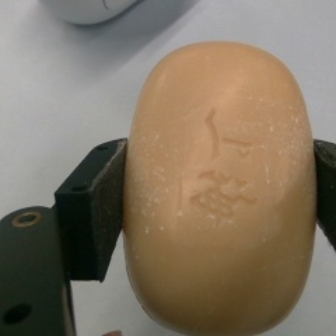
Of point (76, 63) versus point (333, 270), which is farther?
point (76, 63)

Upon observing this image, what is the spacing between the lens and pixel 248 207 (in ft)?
0.244

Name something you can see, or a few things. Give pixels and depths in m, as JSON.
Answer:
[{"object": "soap", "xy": [220, 189], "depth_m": 0.075}]

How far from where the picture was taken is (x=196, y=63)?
88 mm

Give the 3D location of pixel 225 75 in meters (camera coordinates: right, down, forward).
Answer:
(0.016, -0.026, 0.084)

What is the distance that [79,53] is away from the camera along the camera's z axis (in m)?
0.226

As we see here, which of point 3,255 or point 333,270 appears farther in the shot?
point 333,270

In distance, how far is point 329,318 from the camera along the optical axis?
0.509ft

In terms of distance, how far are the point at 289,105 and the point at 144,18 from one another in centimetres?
18.4

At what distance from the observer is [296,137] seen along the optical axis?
8.1cm

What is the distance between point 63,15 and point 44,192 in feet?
0.377

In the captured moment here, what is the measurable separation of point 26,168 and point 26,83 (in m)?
0.064

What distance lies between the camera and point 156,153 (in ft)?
0.270

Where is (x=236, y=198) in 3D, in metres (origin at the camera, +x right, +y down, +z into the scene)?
(0.017, 0.008, 0.075)

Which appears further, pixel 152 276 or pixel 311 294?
pixel 311 294

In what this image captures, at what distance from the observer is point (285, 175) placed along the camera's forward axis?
0.077m

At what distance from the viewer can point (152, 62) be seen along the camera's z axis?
21.9 centimetres

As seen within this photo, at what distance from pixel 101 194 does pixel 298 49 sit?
7.79 inches
